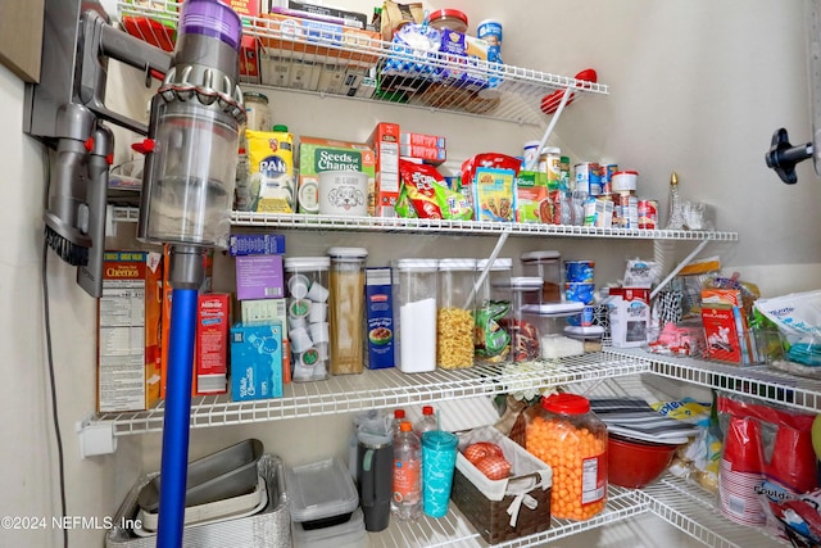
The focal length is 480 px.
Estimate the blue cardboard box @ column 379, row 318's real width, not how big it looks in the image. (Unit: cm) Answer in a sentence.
The real width of the blue cardboard box @ column 379, row 318 is roughly 6.7 centimeters.
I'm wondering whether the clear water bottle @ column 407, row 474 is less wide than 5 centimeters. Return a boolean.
False
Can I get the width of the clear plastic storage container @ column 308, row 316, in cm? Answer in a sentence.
A gripper closing on the clear plastic storage container @ column 308, row 316 needs an opening of about 9.2 centimeters.
